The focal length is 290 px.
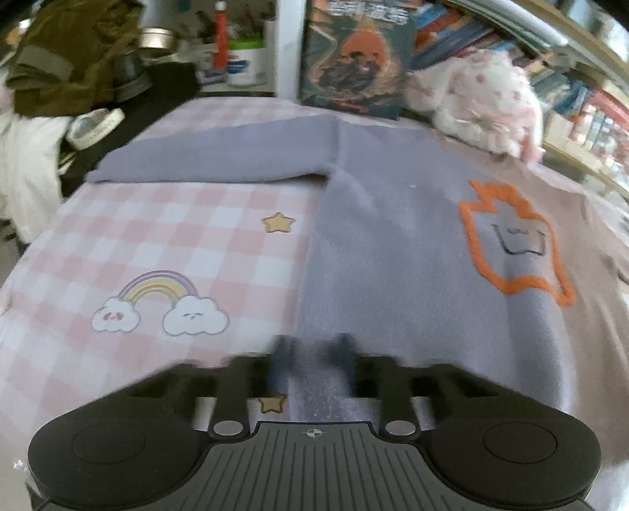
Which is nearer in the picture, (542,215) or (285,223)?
(285,223)

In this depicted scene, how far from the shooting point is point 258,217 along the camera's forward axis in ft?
0.788

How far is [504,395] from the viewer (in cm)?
6.5

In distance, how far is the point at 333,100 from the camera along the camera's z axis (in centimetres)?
41.1

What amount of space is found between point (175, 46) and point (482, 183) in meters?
0.637

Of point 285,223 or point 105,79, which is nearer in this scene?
point 285,223

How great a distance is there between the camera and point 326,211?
0.780 feet

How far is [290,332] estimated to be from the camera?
17.5 cm

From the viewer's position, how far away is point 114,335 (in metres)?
0.159

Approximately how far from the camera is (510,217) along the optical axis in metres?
0.265

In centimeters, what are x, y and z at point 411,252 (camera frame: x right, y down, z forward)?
(7.4, -1.4, 21.7)

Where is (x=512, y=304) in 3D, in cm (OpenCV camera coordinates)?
(15.0, 2.5, 18.7)

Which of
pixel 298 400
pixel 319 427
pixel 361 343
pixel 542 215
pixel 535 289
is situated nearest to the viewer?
pixel 319 427

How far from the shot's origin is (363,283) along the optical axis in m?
0.195

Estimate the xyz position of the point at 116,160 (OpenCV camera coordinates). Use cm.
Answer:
(-25.7, -14.2, 29.5)

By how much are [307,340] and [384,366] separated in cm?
7.0

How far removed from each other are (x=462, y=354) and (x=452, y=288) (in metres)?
0.053

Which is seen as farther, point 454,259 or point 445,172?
point 445,172

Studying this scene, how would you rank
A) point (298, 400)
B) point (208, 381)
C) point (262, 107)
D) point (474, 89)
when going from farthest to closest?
point (262, 107), point (474, 89), point (298, 400), point (208, 381)

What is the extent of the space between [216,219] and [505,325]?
0.800 feet

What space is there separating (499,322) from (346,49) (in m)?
0.427

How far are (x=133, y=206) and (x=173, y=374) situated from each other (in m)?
0.229

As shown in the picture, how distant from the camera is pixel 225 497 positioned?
0.127 ft
